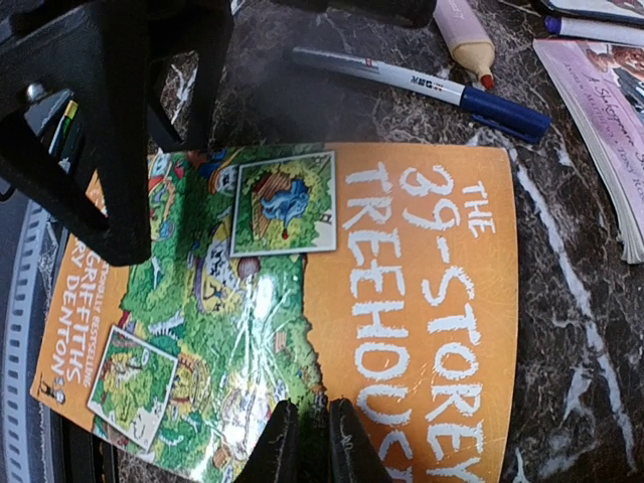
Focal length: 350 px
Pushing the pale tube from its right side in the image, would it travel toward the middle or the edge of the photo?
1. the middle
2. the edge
1
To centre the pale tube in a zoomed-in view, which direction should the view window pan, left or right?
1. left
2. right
2
